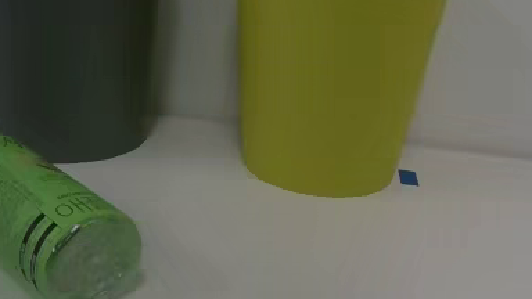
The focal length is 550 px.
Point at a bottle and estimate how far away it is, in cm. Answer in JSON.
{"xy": [64, 244], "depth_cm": 29.0}
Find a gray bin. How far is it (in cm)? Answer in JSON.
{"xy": [69, 3], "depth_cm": 43.1}
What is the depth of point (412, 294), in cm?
37.9
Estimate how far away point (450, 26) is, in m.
0.60
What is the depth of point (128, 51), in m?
0.49
